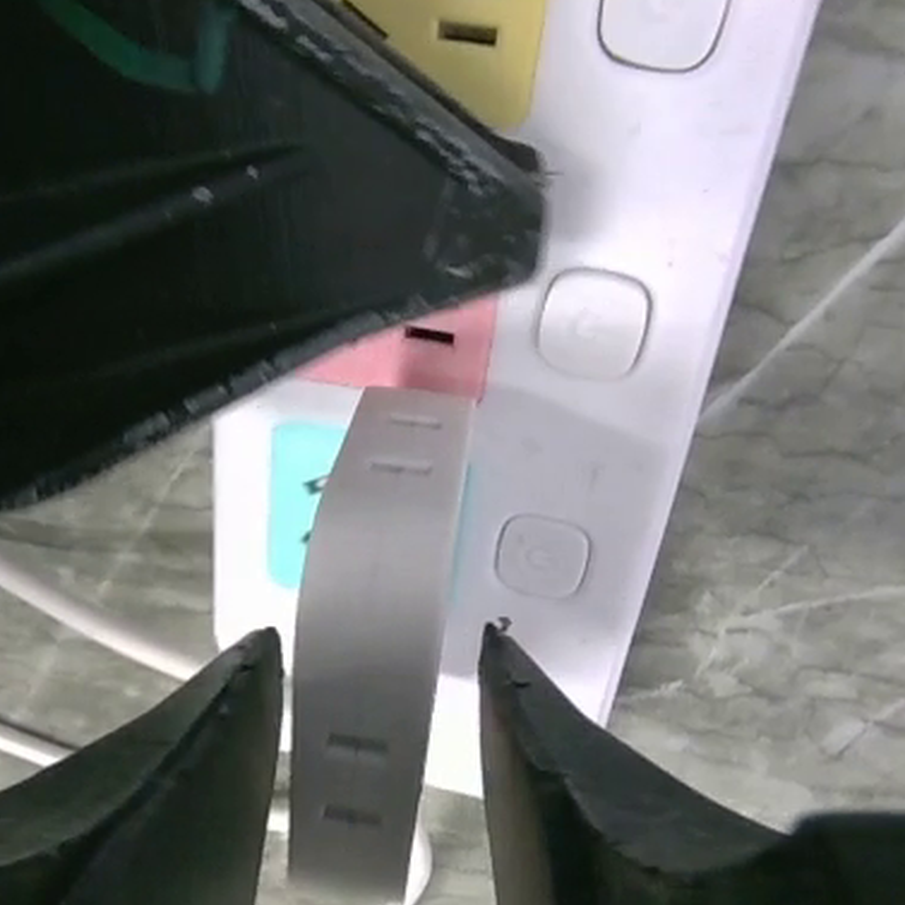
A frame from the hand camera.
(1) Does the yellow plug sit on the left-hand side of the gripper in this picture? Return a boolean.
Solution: False
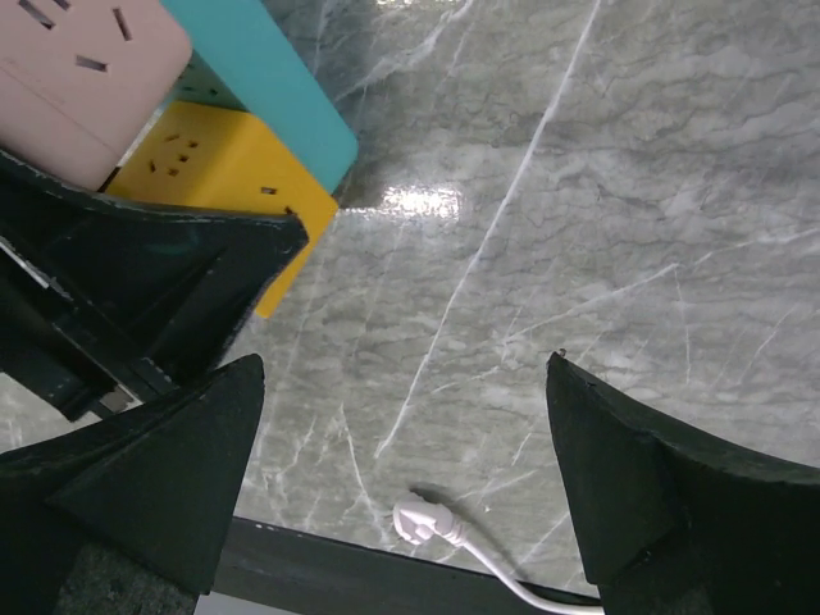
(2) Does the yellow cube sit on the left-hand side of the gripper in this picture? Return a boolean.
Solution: True
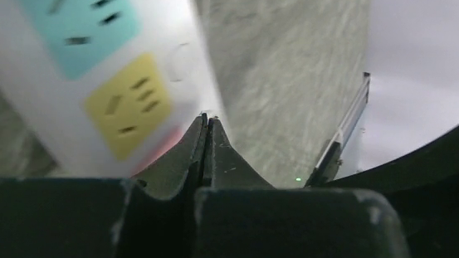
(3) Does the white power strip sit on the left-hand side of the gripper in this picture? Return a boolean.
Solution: True
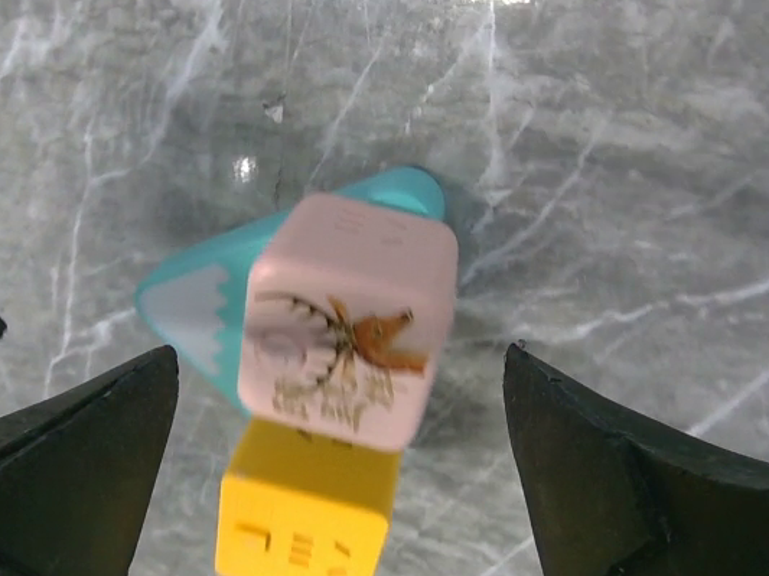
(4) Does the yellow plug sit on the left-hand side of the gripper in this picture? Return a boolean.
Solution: True
